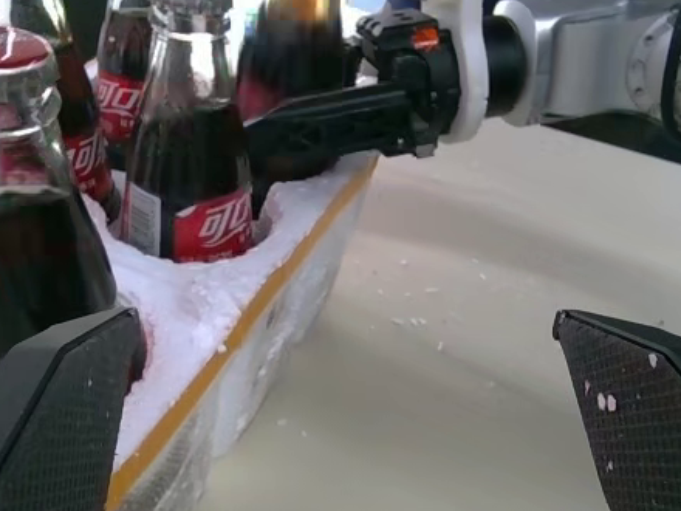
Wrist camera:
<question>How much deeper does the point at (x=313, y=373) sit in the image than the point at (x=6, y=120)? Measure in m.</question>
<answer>Roughly 0.18 metres.</answer>
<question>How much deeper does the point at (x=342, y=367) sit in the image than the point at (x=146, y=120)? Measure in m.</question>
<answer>Roughly 0.11 metres.</answer>
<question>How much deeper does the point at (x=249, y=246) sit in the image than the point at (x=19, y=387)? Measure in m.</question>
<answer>Roughly 0.18 metres.</answer>
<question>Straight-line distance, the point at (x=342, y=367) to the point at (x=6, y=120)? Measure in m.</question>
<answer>Roughly 0.22 metres.</answer>
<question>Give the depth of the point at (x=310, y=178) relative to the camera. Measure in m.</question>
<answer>Roughly 0.27 metres.</answer>
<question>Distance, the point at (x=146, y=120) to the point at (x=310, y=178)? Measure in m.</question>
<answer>Roughly 0.08 metres.</answer>
